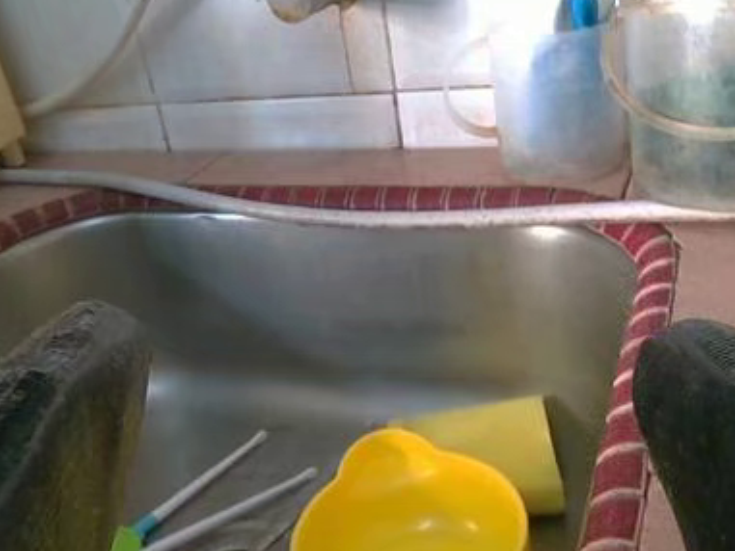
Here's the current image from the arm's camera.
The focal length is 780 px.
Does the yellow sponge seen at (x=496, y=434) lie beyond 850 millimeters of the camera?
nope
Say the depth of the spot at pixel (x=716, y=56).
approx. 312 millimeters
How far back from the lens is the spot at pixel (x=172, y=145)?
approx. 586 millimeters
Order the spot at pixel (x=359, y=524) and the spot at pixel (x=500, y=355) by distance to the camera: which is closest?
the spot at pixel (x=359, y=524)
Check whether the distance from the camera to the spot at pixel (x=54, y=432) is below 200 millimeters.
yep
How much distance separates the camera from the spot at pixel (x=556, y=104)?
approx. 394 millimeters
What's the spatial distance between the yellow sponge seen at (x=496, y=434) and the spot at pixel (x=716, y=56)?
approx. 223 millimeters
